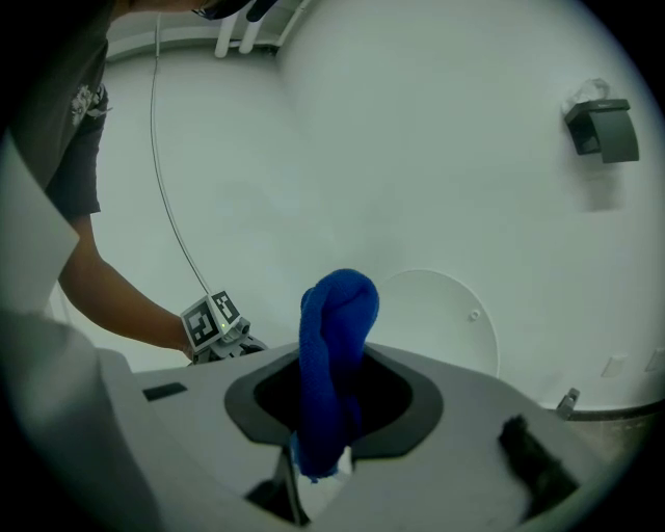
<question>Which is nearest the camera out of the bunched cloth located at (x=333, y=353) and the surface at (x=366, y=211)?</question>
<answer>the bunched cloth located at (x=333, y=353)</answer>
<question>Of the surface at (x=221, y=343) and the surface at (x=439, y=151), which sits deeper in the scene?</question>
<answer>the surface at (x=439, y=151)</answer>
<question>I'm wondering how far the surface at (x=439, y=151) is from the bunched cloth located at (x=333, y=353). Give it in centimeters.</question>
<answer>60.3 centimeters</answer>
<question>how far apart the surface at (x=397, y=318) and the surface at (x=342, y=321)
Give it in centimeters.</question>
<answer>35.5 centimeters</answer>
<question>The surface at (x=397, y=318) — depth (centimeters)?</question>
<answer>37.8 centimeters</answer>
<question>distance the surface at (x=221, y=343) and the surface at (x=366, y=211)
Give it in centimeters.</question>
<answer>68.6 centimeters</answer>
<question>When you look at this photo, can you tell me which of the two, the surface at (x=260, y=265) or the surface at (x=342, y=321), is positioned farther away from the camera that took it?</question>
<answer>the surface at (x=260, y=265)</answer>
